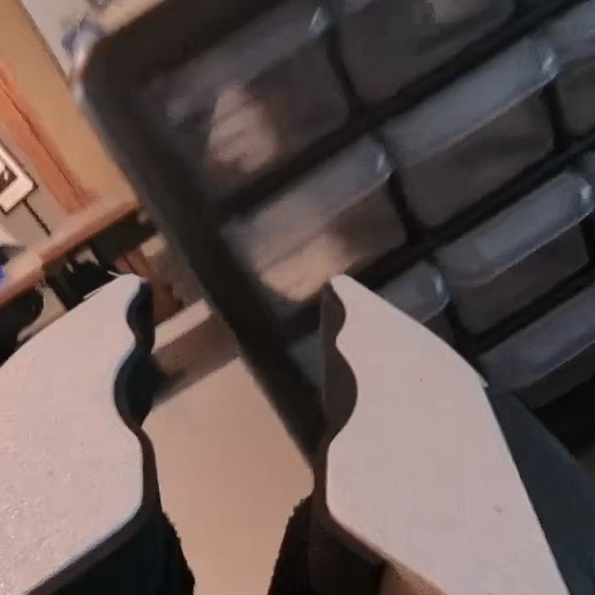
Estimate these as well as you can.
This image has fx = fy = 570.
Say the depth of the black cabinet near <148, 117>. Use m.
Roughly 0.156 metres
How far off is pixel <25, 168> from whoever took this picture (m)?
Roughly 2.595 metres
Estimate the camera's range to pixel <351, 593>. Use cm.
Roughly 7.2 centimetres
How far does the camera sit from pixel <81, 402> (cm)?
Roughly 8.6 centimetres
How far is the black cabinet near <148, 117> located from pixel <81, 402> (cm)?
Roughly 9.7 centimetres
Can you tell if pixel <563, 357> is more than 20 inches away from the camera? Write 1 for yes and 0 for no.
0
